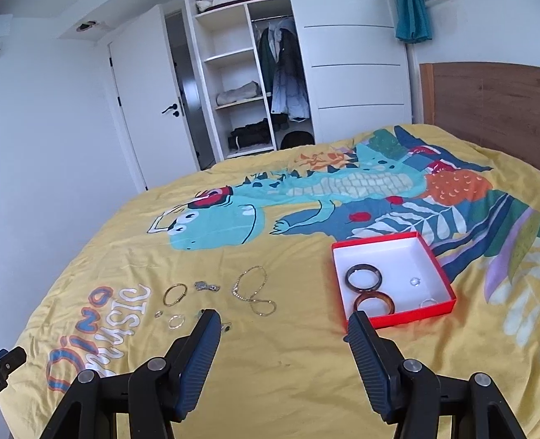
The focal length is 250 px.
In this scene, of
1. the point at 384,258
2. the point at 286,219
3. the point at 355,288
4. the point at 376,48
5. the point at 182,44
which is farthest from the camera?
the point at 182,44

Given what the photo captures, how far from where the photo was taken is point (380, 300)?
0.412 metres

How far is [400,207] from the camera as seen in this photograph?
25.82 inches

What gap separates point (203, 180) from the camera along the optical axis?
48.97 inches

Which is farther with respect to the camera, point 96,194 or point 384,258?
point 96,194

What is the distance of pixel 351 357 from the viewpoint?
0.328m

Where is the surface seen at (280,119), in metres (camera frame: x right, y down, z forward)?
(0.065, -0.707, 1.698)

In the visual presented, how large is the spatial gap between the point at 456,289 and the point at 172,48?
7.643 ft

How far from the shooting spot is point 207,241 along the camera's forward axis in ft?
2.347

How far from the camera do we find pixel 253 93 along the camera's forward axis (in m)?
1.631

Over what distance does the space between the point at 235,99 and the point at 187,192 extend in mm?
878

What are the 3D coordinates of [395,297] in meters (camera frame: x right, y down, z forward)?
(0.228, 0.138, 0.407)

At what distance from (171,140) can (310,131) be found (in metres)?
1.175

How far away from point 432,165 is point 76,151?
7.757ft

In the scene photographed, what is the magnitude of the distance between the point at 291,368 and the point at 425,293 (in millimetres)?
278

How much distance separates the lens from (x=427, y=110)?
124.5cm

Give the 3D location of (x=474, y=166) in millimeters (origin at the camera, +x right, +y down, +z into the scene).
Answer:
(643, -194, 612)

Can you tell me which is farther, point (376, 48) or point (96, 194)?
point (96, 194)

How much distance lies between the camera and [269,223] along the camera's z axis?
2.400 ft

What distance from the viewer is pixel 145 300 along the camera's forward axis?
0.543 m

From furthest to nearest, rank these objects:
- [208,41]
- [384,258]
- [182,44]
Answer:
[182,44] → [208,41] → [384,258]

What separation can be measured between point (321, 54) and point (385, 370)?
5.728 feet

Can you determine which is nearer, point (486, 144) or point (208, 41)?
point (486, 144)
